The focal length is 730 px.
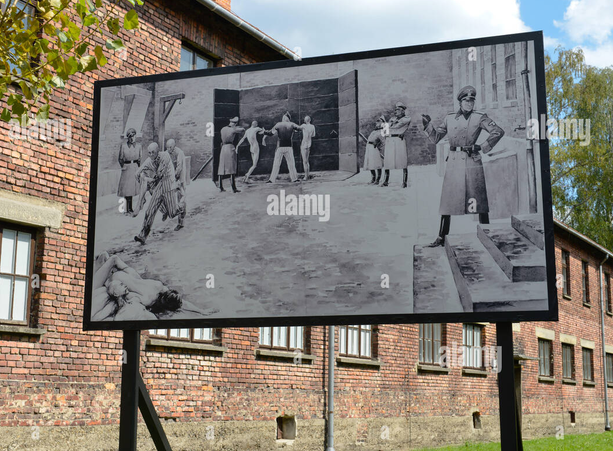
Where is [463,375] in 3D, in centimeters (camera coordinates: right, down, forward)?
(452, 432, 2113)

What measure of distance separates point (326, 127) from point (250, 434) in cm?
841

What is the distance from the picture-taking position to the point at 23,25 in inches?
241

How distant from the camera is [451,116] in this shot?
20.4ft

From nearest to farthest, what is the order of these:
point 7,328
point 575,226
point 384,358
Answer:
point 7,328 → point 384,358 → point 575,226

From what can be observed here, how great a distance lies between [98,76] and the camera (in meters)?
11.5

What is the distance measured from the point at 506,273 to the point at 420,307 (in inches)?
29.3

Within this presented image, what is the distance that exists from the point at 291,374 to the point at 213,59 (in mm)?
6521

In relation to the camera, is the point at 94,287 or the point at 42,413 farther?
the point at 42,413

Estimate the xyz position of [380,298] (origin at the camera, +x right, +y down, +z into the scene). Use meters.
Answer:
(0.62, 0.61, 6.15)

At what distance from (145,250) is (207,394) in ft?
21.1

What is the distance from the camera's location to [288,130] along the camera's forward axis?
666 centimetres

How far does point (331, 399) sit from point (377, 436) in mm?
2203

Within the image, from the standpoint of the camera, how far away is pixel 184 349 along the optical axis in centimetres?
1239

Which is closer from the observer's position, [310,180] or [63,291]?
[310,180]

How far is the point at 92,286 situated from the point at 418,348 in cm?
1336

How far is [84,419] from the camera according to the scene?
1046 centimetres

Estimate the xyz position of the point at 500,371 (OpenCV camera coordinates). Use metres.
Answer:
(1.54, 1.16, 5.83)

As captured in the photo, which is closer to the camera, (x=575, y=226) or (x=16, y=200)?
(x=16, y=200)

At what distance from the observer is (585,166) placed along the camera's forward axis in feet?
108

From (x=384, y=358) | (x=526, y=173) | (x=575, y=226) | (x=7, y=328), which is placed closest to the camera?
(x=526, y=173)

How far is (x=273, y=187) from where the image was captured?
663 centimetres

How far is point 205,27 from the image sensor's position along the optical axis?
14.3 metres
